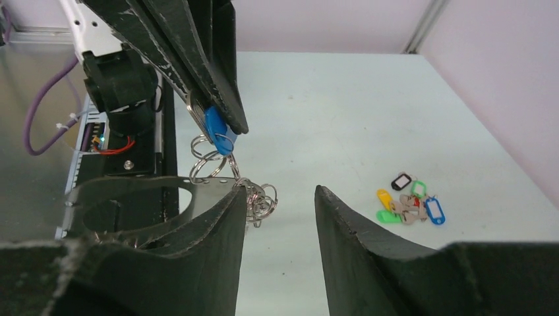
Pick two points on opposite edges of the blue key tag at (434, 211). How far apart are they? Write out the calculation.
Actual span ≈ 4.9 cm
Edges: (429, 197), (440, 225)
Span in the image = √((440 - 429)² + (225 - 197)²) = 30 px
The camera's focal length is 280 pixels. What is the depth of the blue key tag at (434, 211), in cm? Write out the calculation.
Depth = focal length · actual span / span in the image = 280 · 4.9 / 30 = 45.7 cm
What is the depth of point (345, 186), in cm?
49.6
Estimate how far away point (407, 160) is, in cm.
56.2
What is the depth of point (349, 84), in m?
0.682
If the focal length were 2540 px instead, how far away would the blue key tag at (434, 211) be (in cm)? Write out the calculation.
Depth = focal length · actual span / span in the image = 2540 · 4.9 / 30 = 414.9 cm
